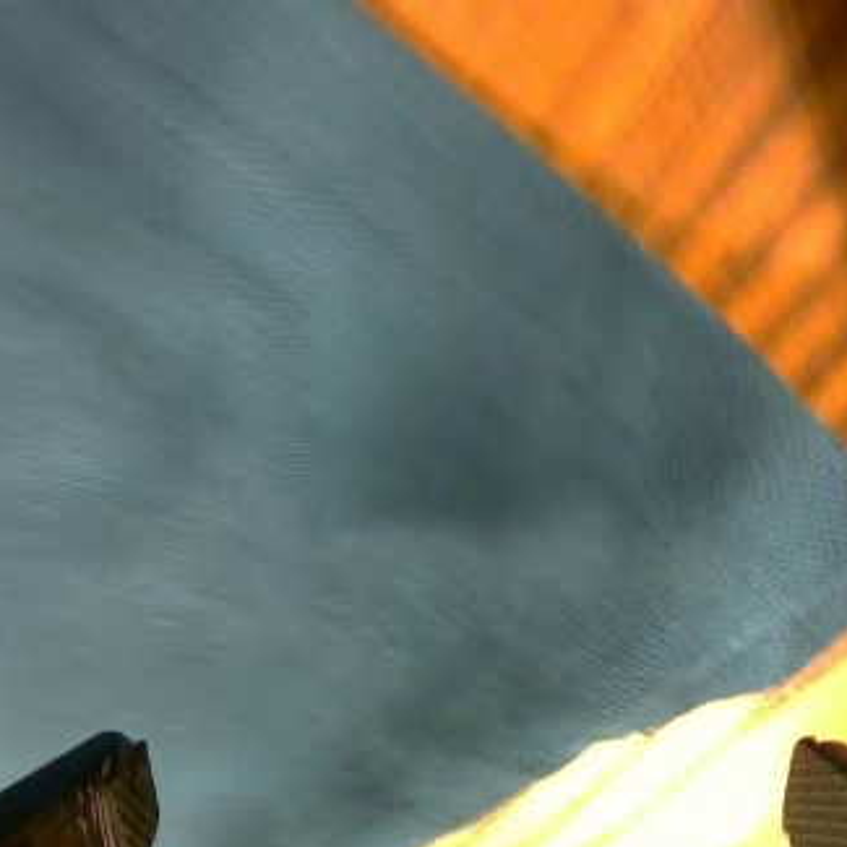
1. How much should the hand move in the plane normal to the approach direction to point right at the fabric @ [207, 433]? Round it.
left by 0.04 metres, up by 0.03 metres
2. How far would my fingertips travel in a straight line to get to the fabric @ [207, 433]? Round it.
0.06 metres
